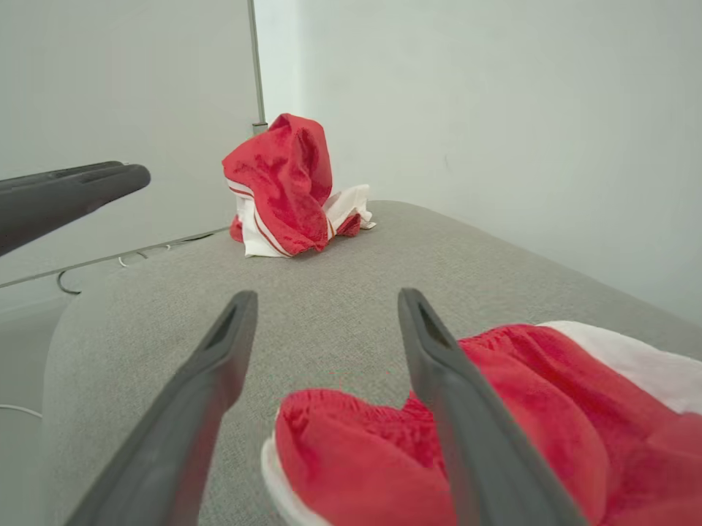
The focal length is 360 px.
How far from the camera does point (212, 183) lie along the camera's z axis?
40.90 inches

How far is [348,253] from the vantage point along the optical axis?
1.429 feet

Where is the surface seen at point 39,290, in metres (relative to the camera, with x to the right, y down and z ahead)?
(-0.833, 0.071, 0.913)

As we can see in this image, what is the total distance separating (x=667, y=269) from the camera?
1.508 feet

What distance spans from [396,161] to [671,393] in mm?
718

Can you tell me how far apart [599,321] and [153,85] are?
40.85 inches

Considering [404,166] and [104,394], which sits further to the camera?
[404,166]

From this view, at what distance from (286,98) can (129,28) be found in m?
0.412

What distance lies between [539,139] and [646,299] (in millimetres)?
273

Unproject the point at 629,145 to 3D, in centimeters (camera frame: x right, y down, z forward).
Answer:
(35.4, -14.9, 46.9)

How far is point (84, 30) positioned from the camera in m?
0.800

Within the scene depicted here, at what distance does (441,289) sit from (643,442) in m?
0.198

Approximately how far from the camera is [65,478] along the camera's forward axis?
20.4 cm

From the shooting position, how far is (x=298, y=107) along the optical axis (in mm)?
1120

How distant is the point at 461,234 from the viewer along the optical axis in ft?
1.562

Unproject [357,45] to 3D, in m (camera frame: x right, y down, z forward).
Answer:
(0.014, -0.493, 0.850)

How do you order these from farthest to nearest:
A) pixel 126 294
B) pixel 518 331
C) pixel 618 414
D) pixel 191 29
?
1. pixel 191 29
2. pixel 126 294
3. pixel 518 331
4. pixel 618 414

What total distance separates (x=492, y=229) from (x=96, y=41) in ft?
3.143

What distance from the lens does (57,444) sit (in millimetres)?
226

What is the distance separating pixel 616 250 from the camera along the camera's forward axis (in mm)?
504

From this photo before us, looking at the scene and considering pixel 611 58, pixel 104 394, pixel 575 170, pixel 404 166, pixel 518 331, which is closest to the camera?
pixel 518 331

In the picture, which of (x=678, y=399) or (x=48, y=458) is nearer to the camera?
(x=678, y=399)

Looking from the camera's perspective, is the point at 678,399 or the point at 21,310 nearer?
the point at 678,399
